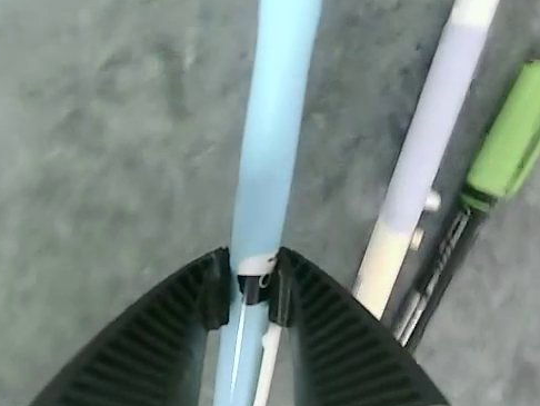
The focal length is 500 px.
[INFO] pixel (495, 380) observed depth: 19.6 centimeters
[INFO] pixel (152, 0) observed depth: 15.2 centimeters
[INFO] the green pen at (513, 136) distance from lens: 15.6 centimeters
